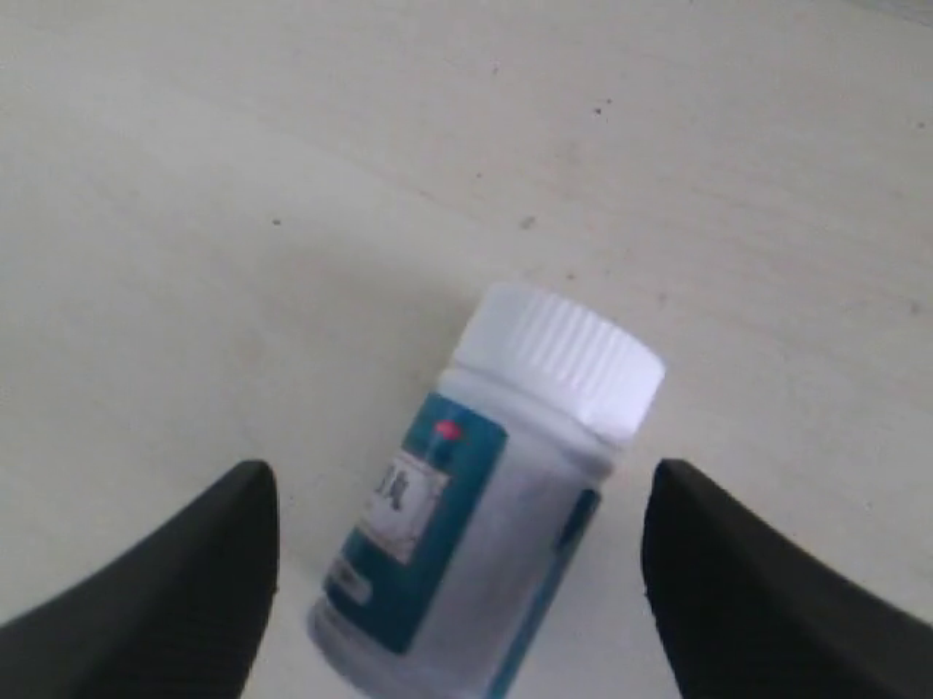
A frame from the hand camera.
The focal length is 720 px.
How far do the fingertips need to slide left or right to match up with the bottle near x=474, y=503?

right: 0.2 centimeters

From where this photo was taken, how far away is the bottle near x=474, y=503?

approx. 10.6 centimeters

